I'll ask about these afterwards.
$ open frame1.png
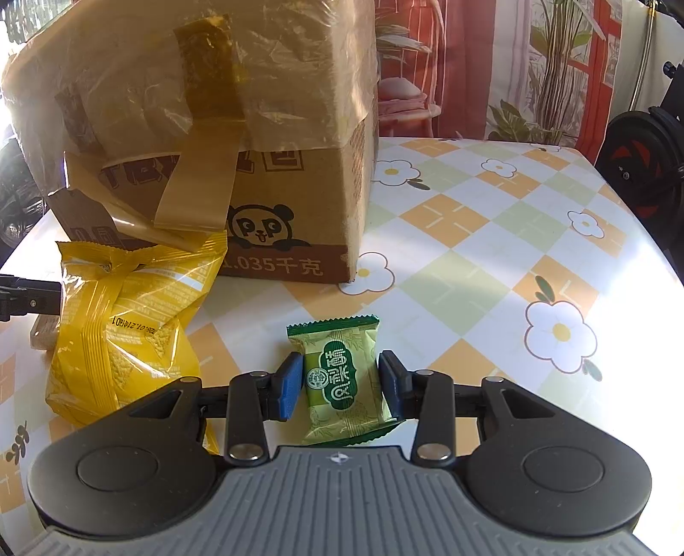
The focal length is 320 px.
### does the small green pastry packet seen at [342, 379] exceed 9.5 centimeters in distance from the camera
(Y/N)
Y

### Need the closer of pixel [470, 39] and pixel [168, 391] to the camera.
pixel [168, 391]

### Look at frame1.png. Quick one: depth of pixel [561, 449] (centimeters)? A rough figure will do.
5

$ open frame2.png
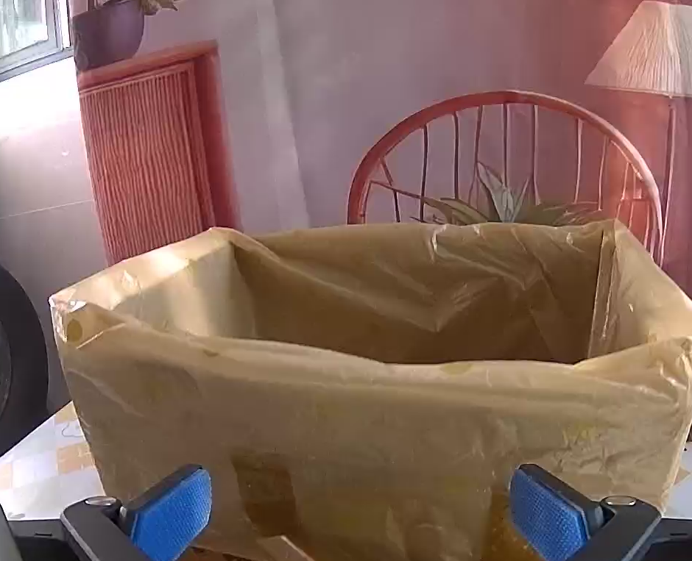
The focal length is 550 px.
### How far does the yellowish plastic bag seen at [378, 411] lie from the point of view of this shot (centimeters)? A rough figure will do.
19

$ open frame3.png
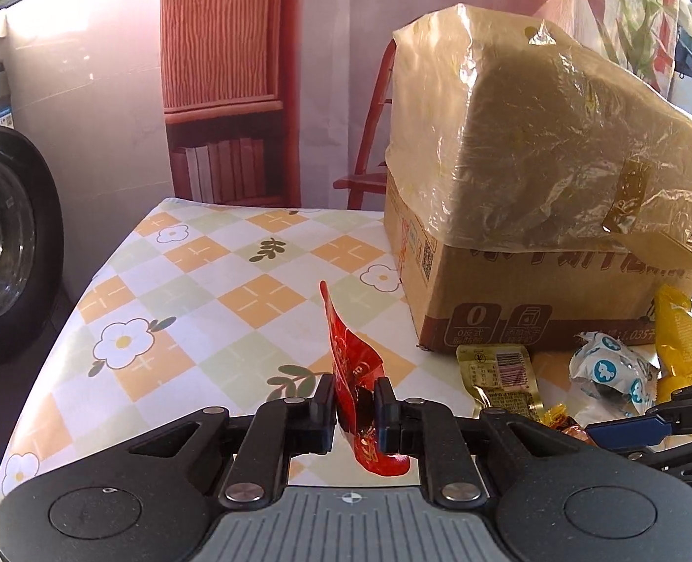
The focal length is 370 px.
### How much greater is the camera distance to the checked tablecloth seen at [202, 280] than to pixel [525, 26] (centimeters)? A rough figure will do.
19

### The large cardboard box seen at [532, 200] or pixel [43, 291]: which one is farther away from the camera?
pixel [43, 291]

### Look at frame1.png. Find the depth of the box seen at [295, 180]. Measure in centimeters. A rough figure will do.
15

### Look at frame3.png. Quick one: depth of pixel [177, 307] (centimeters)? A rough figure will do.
29

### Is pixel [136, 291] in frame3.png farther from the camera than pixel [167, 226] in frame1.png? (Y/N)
Y

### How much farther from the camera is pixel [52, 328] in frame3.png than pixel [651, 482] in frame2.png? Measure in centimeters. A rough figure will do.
60

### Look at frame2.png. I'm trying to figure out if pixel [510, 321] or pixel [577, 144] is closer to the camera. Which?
pixel [510, 321]

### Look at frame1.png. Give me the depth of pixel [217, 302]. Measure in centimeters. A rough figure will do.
21

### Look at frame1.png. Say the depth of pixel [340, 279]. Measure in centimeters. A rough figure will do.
21

